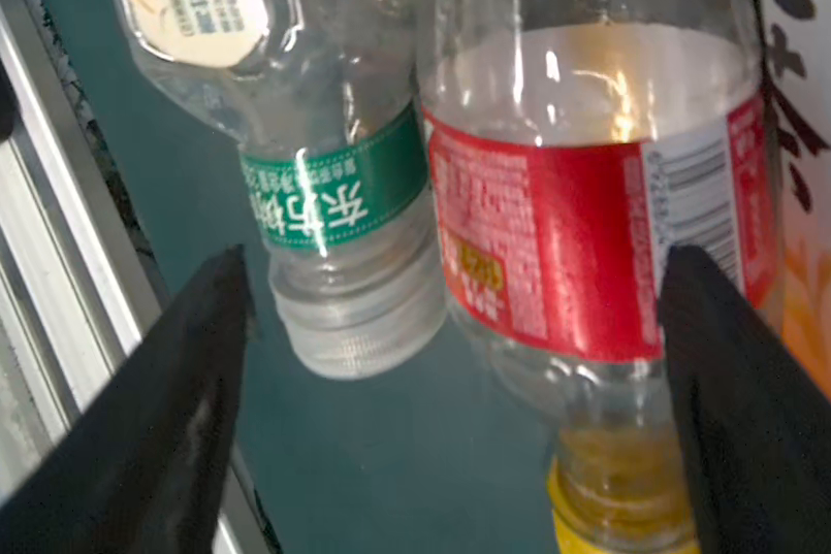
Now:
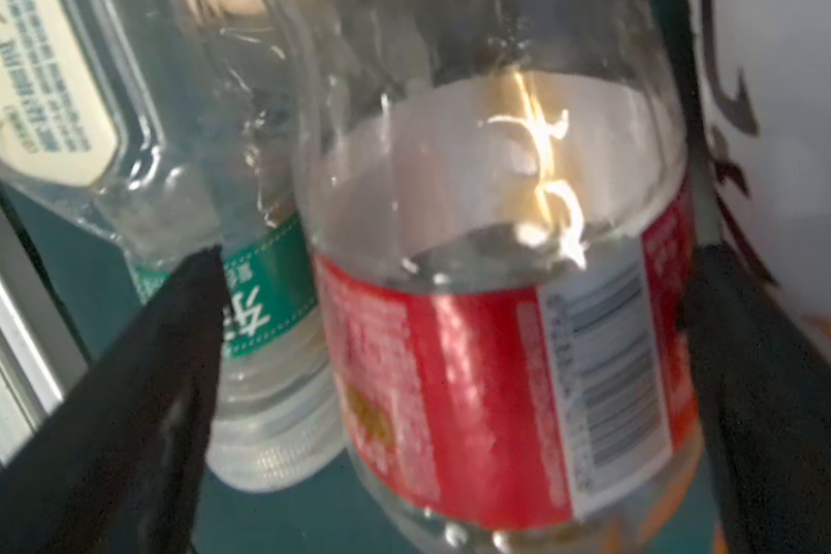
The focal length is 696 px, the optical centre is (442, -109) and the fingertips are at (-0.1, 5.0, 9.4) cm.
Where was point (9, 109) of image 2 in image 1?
out of view
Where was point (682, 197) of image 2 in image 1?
[758, 95]
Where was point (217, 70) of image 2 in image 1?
out of view
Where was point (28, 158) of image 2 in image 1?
[183, 42]
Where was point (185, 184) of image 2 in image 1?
[317, 69]
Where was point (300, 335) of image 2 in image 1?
[396, 229]
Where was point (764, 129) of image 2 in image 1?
[819, 12]
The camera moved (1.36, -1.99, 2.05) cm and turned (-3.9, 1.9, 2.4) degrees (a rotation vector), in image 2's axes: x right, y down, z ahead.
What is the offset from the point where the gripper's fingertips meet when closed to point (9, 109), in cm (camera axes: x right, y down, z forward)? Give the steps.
Same point in image 1: out of view, so can't triangulate
Estimated depth ~ 10.8 cm
Right of the camera ~ -6.7 cm
Down from the camera ~ 3.2 cm
Offset = (right, down, depth) - fingertips = (-6.7, 3.2, 10.8) - (-0.1, 5.0, 9.4) = (-6.6, -1.8, 1.4) cm
Between the fingers? no
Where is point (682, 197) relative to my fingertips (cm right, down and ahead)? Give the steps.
Same point in image 1: (758, 95)
Lens distortion: small
Without the rotation = (758, 95) rotated by (3.9, -1.9, -2.4) degrees = (733, 30)
Parallax in y = 30 - 197 = -167 px
Pixels from centre = 30 - (-109) = 139 px
Depth = (focal length * move down - pixels from centre * move ahead) / parallax = (696 * (-1.99) - 139 * 2.05) / (-167) = (-1385.04 - 284.95) / (-167) = -1669.99 / (-167) = 10.0 cm
Right of the camera ~ 3.5 cm
Down from the camera ~ 4.2 cm
Offset = (right, down, depth) - fingertips = (3.5, 4.2, 10.0) - (-0.1, 5.0, 9.4) = (3.6, -0.8, 0.6) cm
Between the fingers? maybe
